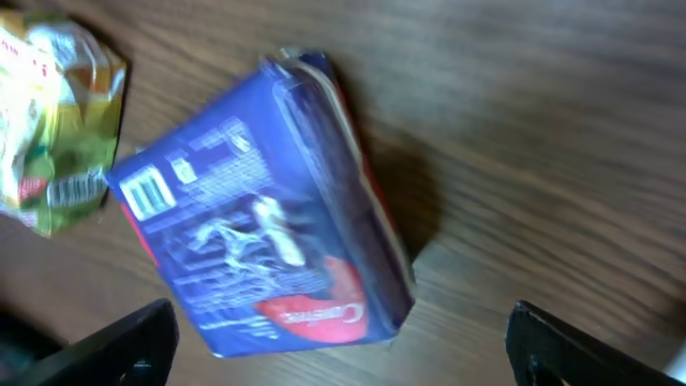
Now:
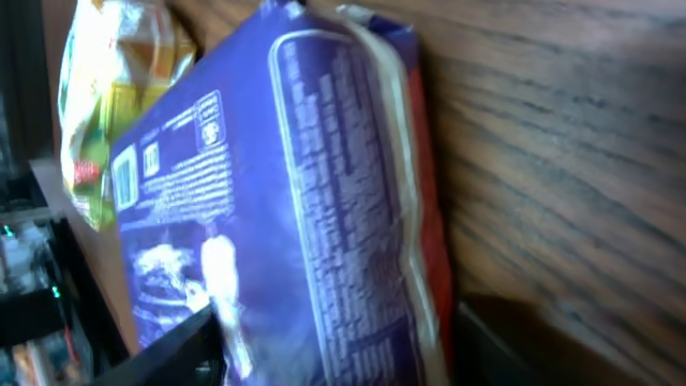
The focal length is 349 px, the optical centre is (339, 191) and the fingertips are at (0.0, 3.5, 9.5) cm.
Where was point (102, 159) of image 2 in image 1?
[47, 172]
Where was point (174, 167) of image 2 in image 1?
[212, 170]
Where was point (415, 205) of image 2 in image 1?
[358, 153]
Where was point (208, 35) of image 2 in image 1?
[136, 52]
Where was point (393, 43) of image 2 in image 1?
[322, 70]
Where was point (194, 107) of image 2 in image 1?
[221, 131]
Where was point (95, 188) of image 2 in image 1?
[42, 199]
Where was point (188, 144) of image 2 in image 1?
[221, 153]
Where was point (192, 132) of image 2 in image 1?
[224, 146]
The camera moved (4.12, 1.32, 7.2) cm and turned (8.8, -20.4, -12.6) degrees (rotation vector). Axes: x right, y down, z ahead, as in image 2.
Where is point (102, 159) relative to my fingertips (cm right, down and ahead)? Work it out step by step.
Same point in image 1: (47, 172)
Lens distortion: small
Without the rotation = (47, 172) rotated by (-8.8, 20.4, 12.6) degrees = (219, 185)
Shift in x = 219 − 102 = 117 px
Pixels from centre = 219 − 339 = -120 px
Depth = (focal length × move right − pixels from centre × move ahead) ÷ shift = (349 × 4.12 − (-120) × 7.2) ÷ 117 = (1437.88 − (-864)) ÷ 117 = 2301.88 ÷ 117 = 19.7 cm
Right of the camera ≈ -13.6 cm
Down from the camera ≈ -1.8 cm
Offset = (right, down, depth) − fingertips = (-13.6, -1.8, 19.7) − (0.0, 3.5, 9.5) = (-13.6, -5.3, 10.2) cm
Between the fingers? no
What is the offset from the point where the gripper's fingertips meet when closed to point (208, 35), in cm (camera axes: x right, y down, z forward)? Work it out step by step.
Same point in image 1: (136, 52)
Lens distortion: small
Without the rotation = (136, 52) rotated by (-8.8, 20.4, 12.6) degrees = (307, 101)
Shift in x = 307 − 208 = 99 px
Pixels from centre = 307 − 339 = -32 px
Depth = (focal length × move right − pixels from centre × move ahead) ÷ shift = (349 × 4.12 − (-32) × 7.2) ÷ 99 = (1437.88 − (-230.4)) ÷ 99 = 1668.28 ÷ 99 = 16.9 cm
Right of the camera = (x − centre x) × depth ÷ focal length = (208 − 339) × 16.9 ÷ 349 = -6.3 cm
Down from the camera = (y − centre y) × depth ÷ focal length = (35 − 191) × 16.9 ÷ 349 = -7.6 cm
Offset = (right, down, depth) − fingertips = (-6.3, -7.6, 16.9) − (0.0, 3.5, 9.5) = (-6.3, -11.1, 7.4) cm
Between the fingers? no
